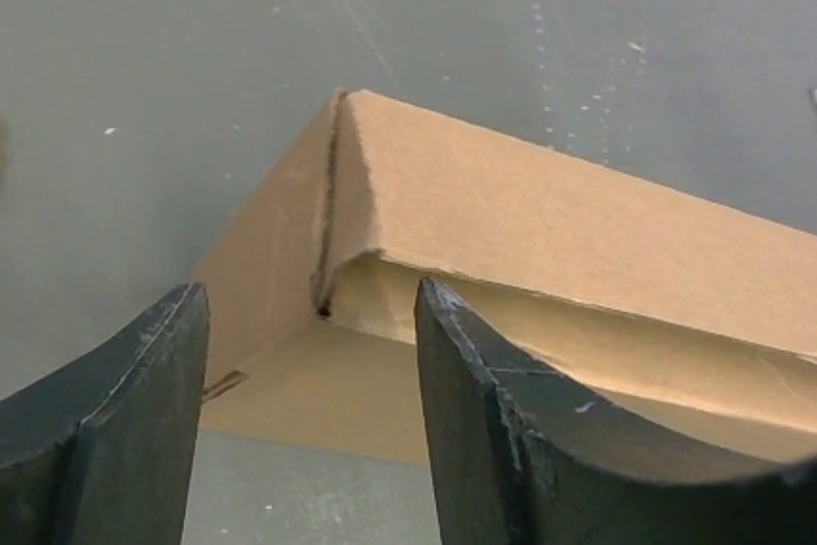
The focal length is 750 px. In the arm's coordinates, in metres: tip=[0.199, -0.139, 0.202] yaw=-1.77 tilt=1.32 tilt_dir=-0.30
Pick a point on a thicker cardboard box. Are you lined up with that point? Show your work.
Thicker cardboard box: at (750, 335)
Spot straight below the gripper: (226, 365)
Gap right in the picture: about 0.106 m
Gap up in the picture: about 0.001 m
Picture right, in the arm's axes = (cos(yaw), sin(yaw)) = (cos(-1.77), sin(-1.77)) = (-0.198, -0.980)
Picture up, in the arm's axes = (-sin(yaw), cos(yaw)) = (0.980, -0.198)
Move = gap right * picture right + gap up * picture up = 0.106 * (-0.198, -0.980) + 0.001 * (0.980, -0.198) = (-0.020, -0.104) m
Target = tip + move = (0.199, -0.139) + (-0.020, -0.104) = (0.179, -0.243) m
Distance to move = sqrt((-0.020)^2 + (-0.104)^2) = 0.106 m
Lined up (within 0.02 m)? 0.106 >= 0.02, so no
